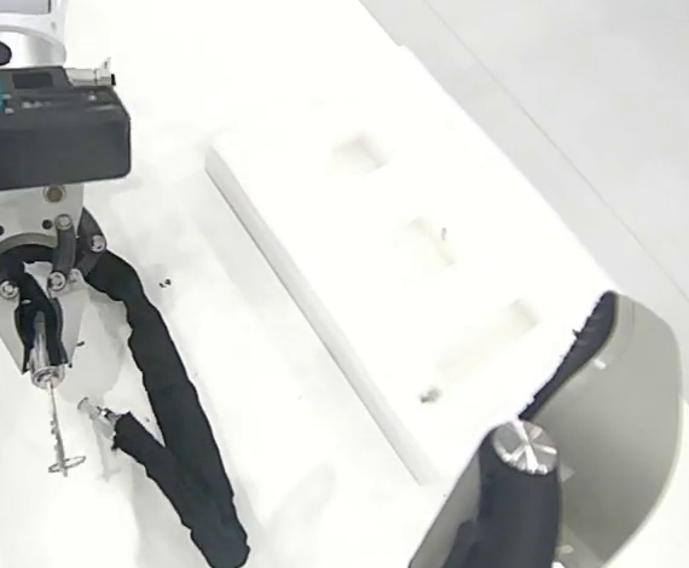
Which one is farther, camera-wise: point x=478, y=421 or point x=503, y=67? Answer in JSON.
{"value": "point x=503, y=67"}
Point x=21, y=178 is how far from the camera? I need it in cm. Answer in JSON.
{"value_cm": 21.7}
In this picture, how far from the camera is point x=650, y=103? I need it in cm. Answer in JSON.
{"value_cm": 147.0}
